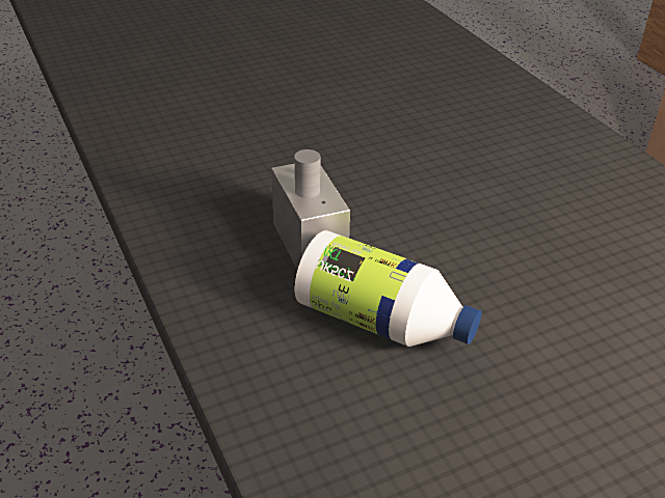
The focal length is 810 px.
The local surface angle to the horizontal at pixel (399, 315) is 67°.
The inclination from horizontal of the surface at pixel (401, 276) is 13°.
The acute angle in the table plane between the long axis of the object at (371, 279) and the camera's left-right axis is 29°.
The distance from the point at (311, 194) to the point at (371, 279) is 121 millimetres.
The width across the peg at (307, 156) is 24 millimetres.
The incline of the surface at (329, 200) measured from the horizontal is 1°.
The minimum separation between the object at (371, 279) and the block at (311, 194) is 5 millimetres.
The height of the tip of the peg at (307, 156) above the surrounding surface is 38 millimetres.
